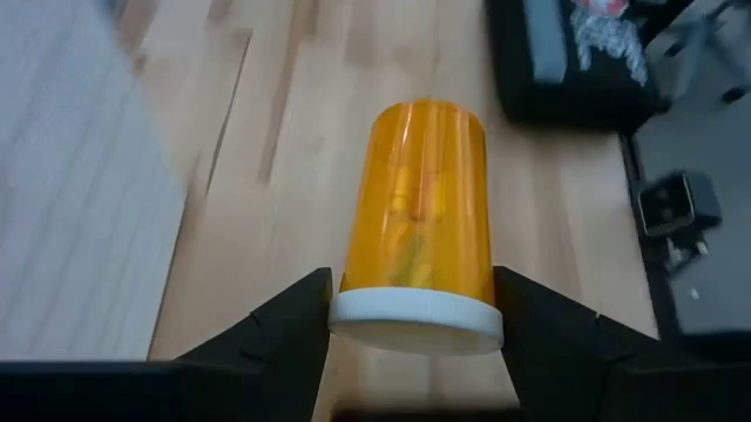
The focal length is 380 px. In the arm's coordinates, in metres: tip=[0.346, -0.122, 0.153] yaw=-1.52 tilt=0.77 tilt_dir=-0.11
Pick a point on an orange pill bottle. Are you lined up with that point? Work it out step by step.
Orange pill bottle: at (415, 223)
Where the gripper would land if lowered straight down: (413, 280)
Error right in the picture ≈ -0.006 m
Error up in the picture ≈ 0.007 m
Picture right, in the arm's axes = (cos(yaw), sin(yaw)) = (cos(-1.52), sin(-1.52)) = (0.051, -0.999)
Picture up, in the arm's axes = (-sin(yaw), cos(yaw)) = (0.999, 0.051)
Move = error right × picture right + error up × picture up = -0.006 × (0.051, -0.999) + 0.007 × (0.999, 0.051) = (0.007, 0.006) m
Target = tip + move = (0.346, -0.122) + (0.007, 0.006) = (0.353, -0.116) m
Distance to move = √(0.007² + 0.006²) = 0.009 m
Lined up (within 0.02 m)? 0.009 < 0.02, so yes
